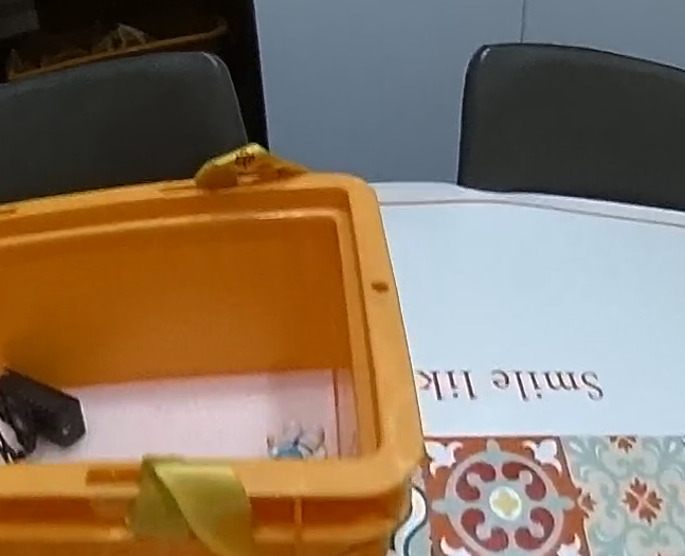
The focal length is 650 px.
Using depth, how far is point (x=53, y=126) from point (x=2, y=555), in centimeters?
~51.0 cm

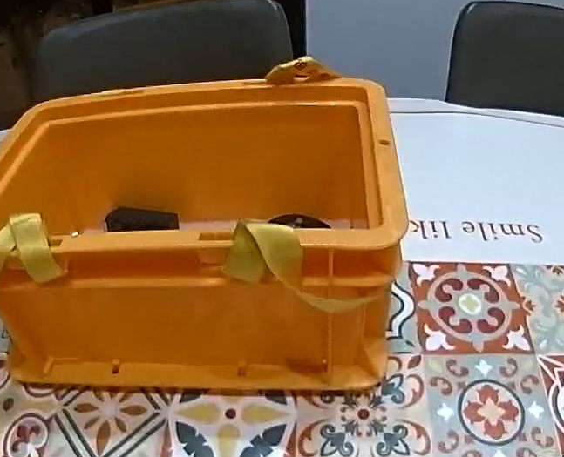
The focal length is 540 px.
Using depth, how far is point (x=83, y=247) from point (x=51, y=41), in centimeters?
~56.2 cm

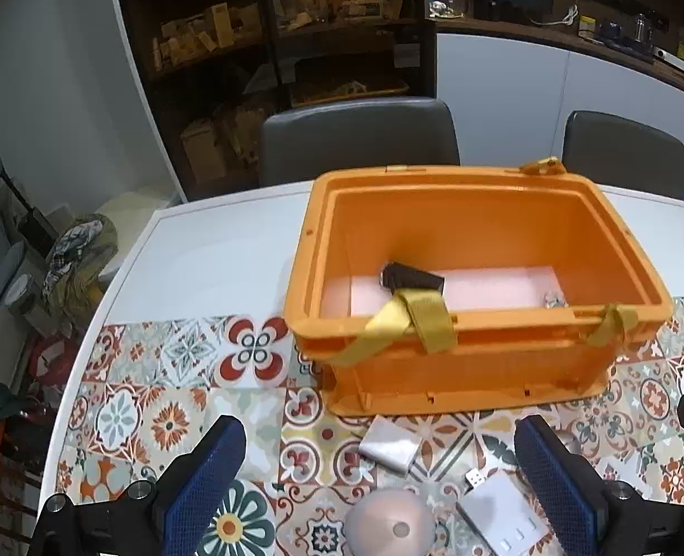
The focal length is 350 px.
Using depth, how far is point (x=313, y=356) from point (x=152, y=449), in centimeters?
~24.8 cm

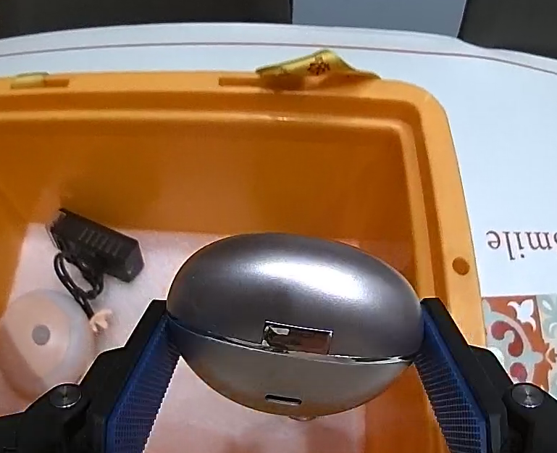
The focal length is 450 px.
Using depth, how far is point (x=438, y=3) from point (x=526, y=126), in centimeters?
~56.2 cm

